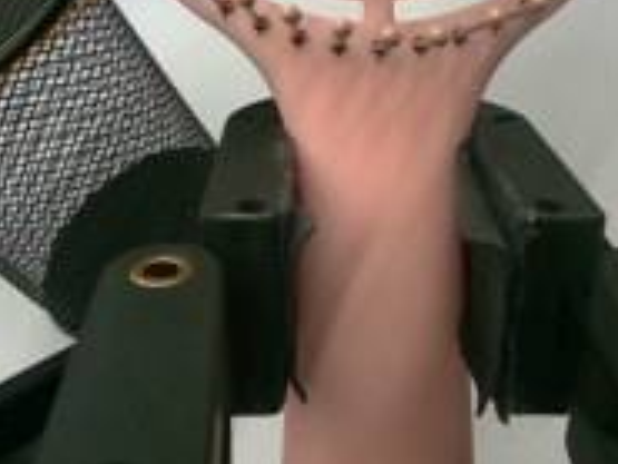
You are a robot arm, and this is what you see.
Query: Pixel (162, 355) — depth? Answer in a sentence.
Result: Pixel (162, 355) lies at roughly 6.4 centimetres from the camera.
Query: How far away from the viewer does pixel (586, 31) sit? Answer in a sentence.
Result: Pixel (586, 31) lies at roughly 23.4 centimetres from the camera.
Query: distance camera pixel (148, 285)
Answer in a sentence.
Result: Pixel (148, 285) lies at roughly 7.5 centimetres from the camera.
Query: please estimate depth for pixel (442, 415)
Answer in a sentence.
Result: Seen from the camera, pixel (442, 415) lies at a depth of 9.6 centimetres.
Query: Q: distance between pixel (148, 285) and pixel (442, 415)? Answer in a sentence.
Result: The Euclidean distance from pixel (148, 285) to pixel (442, 415) measures 4.4 centimetres.
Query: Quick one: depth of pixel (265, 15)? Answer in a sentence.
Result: Looking through the camera, pixel (265, 15) is about 9.6 centimetres away.
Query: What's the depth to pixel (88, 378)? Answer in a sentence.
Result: The camera sees pixel (88, 378) at a depth of 6.2 centimetres.
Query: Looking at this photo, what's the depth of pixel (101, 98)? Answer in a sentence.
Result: The distance from the camera to pixel (101, 98) is 19.4 centimetres.
